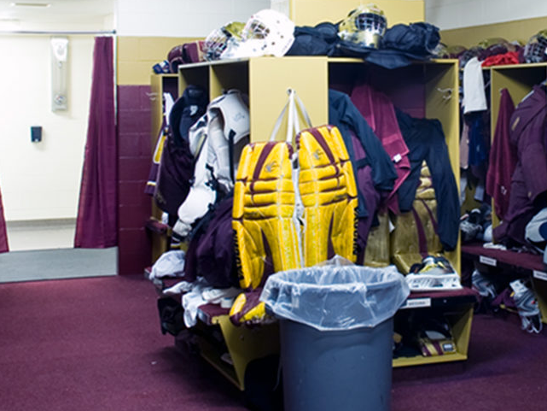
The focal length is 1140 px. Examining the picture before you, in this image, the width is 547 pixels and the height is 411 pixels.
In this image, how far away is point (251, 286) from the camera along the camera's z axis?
5.38 meters

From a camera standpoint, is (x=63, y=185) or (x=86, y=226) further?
(x=63, y=185)

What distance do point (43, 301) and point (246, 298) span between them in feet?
13.6

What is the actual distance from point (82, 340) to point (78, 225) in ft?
12.6

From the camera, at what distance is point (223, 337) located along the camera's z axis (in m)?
5.62

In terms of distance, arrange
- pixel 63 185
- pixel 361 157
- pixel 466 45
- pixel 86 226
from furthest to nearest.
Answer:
pixel 63 185, pixel 86 226, pixel 466 45, pixel 361 157

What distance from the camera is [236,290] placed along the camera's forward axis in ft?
18.9

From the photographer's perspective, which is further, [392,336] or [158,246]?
[158,246]

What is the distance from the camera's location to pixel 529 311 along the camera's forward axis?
7003mm

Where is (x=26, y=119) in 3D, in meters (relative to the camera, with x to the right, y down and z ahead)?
(-3.11, -1.08, 15.07)

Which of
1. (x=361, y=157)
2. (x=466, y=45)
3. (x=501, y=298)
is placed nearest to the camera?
(x=361, y=157)

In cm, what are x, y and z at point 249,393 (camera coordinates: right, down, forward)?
(-11, 86, 525)

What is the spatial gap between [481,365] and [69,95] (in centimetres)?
995

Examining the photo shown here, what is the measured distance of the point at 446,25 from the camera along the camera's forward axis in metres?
9.28

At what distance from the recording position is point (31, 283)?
10.1m

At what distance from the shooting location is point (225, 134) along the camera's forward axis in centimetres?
593

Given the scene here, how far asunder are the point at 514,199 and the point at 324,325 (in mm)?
3032

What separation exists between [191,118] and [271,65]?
110cm

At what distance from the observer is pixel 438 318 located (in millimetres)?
6179

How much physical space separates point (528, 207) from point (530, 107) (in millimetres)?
630

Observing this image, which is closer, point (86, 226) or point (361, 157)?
point (361, 157)

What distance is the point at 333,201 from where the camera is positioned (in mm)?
5395

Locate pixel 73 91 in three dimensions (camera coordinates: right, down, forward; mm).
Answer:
(-2516, -1447, 15084)
